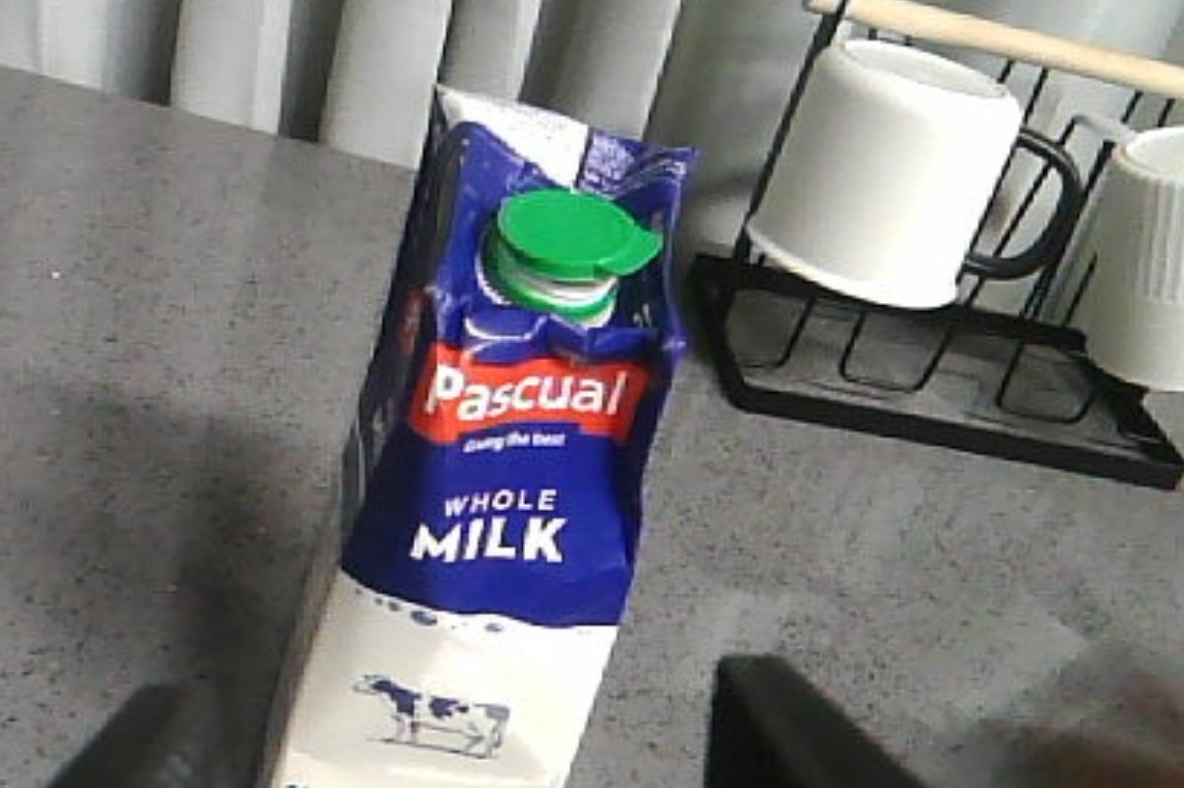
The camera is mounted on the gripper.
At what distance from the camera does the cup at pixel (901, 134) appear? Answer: 57.4 centimetres
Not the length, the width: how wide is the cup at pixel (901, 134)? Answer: 13.0 centimetres
